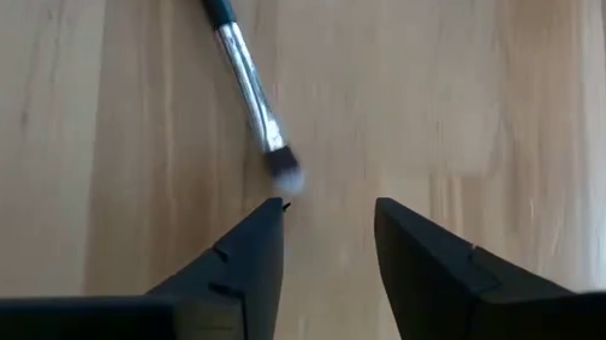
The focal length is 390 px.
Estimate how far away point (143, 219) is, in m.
0.115
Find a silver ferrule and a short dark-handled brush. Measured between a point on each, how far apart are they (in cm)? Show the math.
Silver ferrule: pixel (265, 125), depth ≈ 12.2 cm
Short dark-handled brush: pixel (284, 167), depth ≈ 12.2 cm
Offset across the image ≈ 1.4 cm
Depth offset = 12.2 − 12.2 = 0.0 cm
Straight-line distance = √(offset across the image² + depth offset²) = √(1.4² + 0.0²) = 1.4 cm
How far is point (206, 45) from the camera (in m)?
0.123
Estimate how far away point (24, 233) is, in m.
0.110
